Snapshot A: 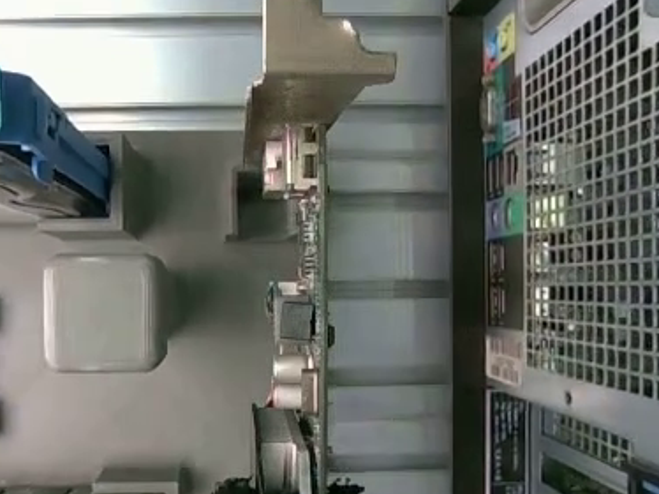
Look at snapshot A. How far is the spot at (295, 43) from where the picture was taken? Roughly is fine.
12 cm
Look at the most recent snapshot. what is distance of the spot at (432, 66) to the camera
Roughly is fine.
32 cm
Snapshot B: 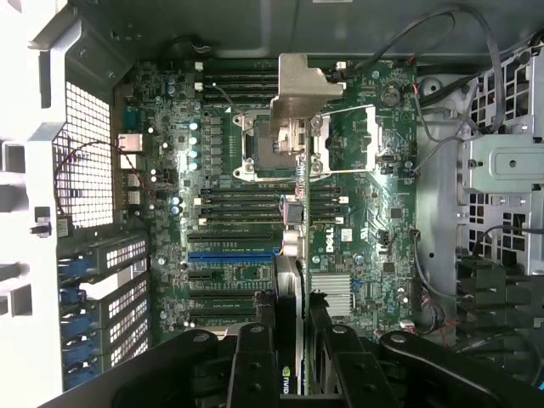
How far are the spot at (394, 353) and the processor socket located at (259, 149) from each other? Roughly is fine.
28 cm
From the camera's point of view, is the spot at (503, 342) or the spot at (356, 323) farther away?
The spot at (356, 323)
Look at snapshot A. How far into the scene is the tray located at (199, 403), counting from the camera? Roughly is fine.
30 cm
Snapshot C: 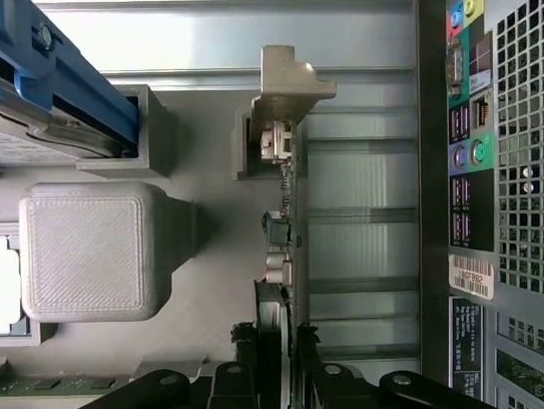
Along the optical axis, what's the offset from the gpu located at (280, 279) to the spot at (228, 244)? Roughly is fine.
7 cm
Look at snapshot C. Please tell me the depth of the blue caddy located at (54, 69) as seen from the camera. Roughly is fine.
10 cm
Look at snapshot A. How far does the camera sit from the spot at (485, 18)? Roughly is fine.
31 cm
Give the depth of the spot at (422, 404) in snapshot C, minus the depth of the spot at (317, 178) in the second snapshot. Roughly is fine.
-26 cm
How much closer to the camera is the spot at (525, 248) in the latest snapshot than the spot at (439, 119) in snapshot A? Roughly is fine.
16 cm
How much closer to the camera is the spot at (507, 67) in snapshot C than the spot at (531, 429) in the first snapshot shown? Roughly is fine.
13 cm
